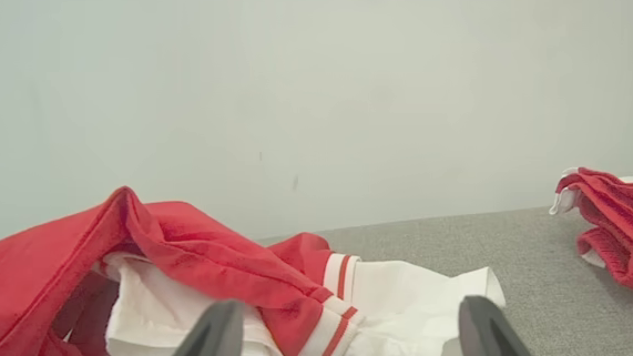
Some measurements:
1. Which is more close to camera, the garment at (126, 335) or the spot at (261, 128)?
the garment at (126, 335)
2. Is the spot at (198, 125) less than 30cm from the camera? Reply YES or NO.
NO
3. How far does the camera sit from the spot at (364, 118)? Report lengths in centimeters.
60.7cm
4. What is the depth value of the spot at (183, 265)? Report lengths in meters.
0.246m
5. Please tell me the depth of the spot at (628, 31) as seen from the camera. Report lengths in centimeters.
54.4cm
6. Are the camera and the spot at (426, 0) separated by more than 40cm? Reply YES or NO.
YES
